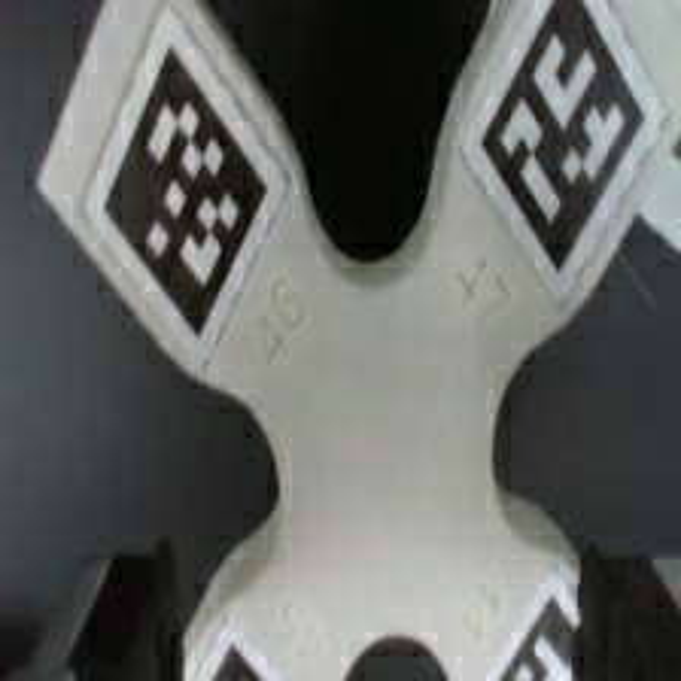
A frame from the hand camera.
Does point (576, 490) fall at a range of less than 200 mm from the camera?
Yep
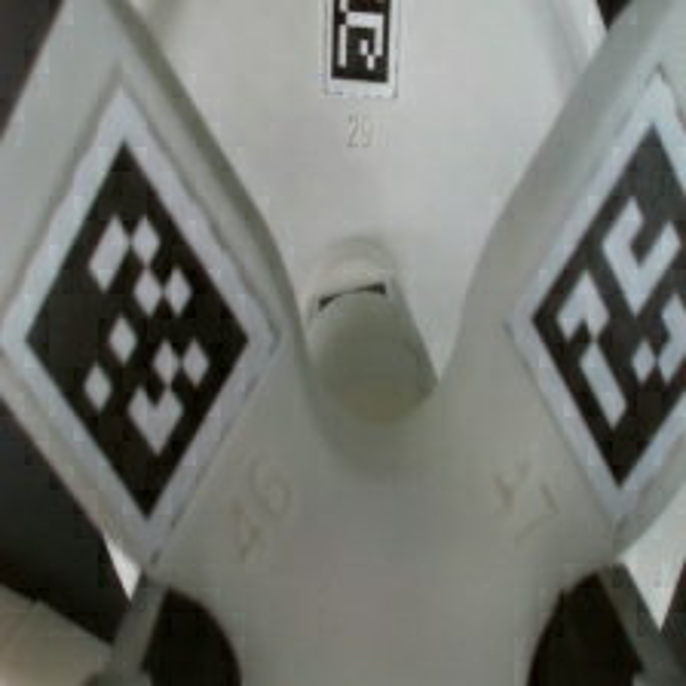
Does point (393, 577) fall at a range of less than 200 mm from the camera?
Yep
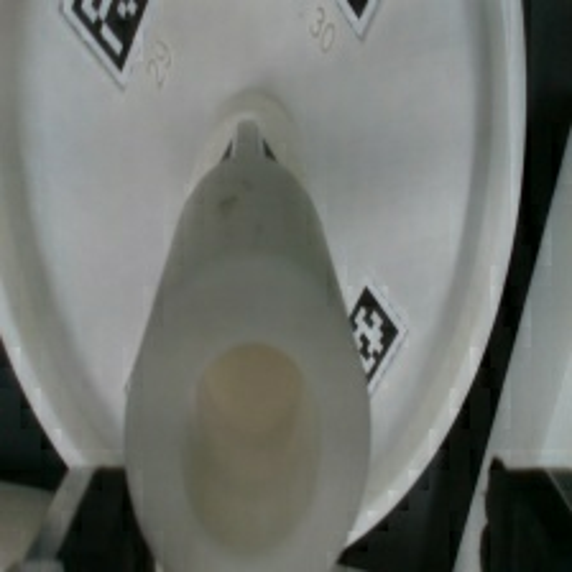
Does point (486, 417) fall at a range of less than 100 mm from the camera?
Nope
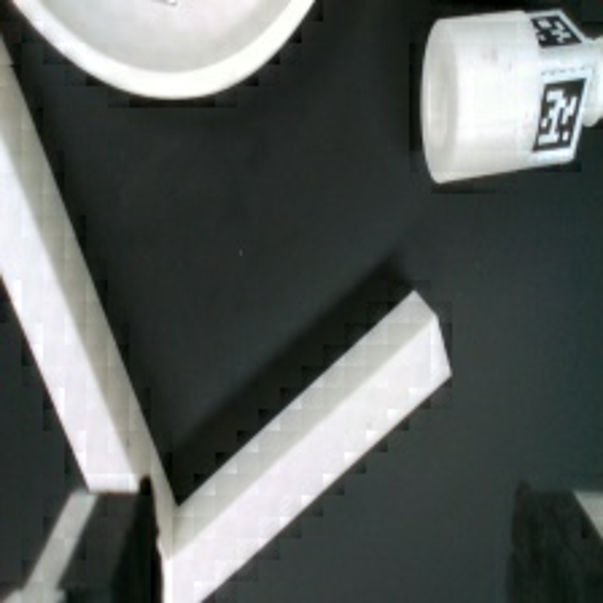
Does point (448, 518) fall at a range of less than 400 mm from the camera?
Yep
